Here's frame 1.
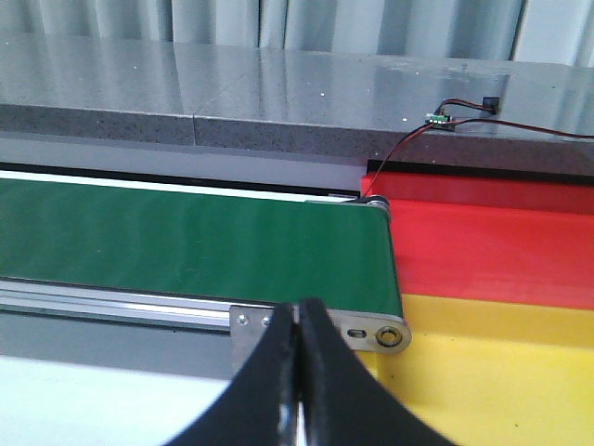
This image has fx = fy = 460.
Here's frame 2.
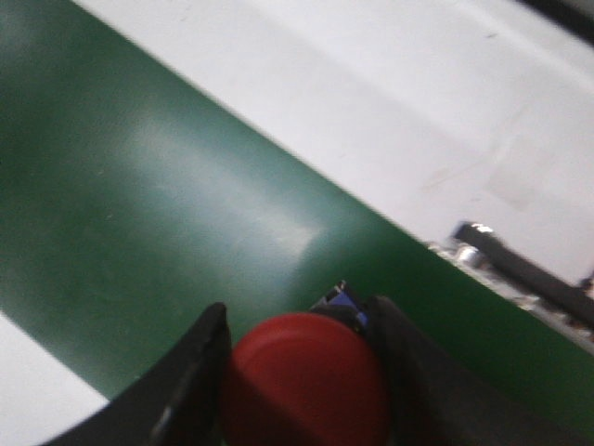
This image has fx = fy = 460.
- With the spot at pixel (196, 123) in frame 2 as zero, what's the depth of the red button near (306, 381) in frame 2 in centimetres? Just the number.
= -14.5
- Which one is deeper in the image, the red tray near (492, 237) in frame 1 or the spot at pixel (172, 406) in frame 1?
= red tray near (492, 237) in frame 1
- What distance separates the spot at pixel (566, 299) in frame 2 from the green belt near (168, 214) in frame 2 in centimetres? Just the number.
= 19.6
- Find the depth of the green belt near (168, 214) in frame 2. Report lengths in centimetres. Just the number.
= 23.1
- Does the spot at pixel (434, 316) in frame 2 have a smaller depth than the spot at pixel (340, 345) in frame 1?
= No
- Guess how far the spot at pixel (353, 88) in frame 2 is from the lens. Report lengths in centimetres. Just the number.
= 30.2
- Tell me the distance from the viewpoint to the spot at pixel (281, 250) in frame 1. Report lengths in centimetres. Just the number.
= 35.0
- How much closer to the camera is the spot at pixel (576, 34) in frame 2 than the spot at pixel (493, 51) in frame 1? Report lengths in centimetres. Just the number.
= 78.8
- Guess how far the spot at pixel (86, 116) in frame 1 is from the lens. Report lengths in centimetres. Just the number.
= 57.9
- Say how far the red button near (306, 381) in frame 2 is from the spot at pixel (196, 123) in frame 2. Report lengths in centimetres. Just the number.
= 17.3
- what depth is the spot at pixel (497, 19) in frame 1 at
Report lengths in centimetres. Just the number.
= 104.9
